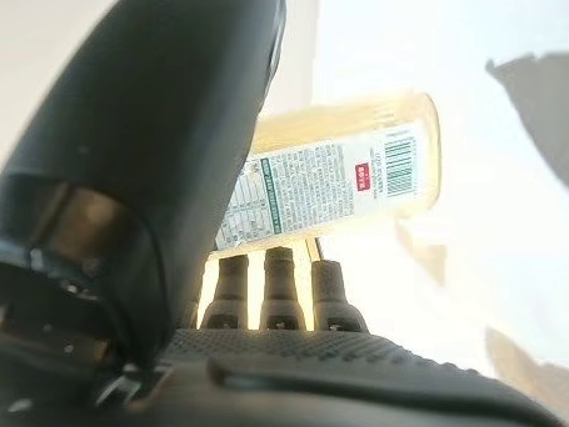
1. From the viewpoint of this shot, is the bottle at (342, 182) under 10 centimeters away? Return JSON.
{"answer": false}
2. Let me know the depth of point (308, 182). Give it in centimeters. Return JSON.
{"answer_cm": 18.0}
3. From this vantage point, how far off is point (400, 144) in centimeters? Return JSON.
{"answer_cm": 18.6}
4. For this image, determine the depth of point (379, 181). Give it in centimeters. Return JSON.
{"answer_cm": 19.0}
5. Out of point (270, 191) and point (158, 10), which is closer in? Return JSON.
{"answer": "point (158, 10)"}
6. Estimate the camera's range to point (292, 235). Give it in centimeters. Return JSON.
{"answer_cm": 17.8}
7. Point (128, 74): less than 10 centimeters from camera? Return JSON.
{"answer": true}
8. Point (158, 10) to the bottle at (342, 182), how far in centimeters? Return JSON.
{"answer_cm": 13.3}
